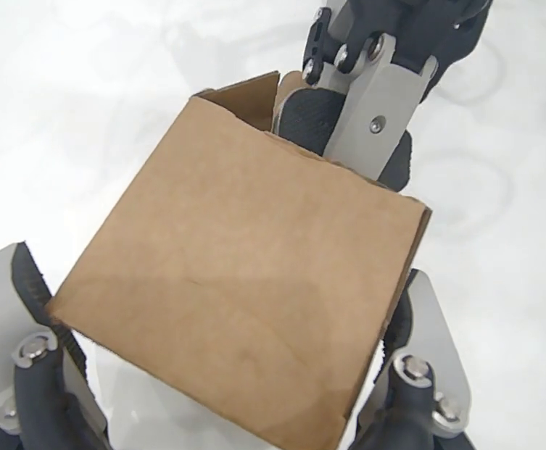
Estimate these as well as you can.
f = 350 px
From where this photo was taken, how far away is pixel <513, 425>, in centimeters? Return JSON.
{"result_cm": 16.3}
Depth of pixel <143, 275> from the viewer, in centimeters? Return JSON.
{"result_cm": 9.0}
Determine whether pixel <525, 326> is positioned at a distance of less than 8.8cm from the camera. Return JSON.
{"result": false}
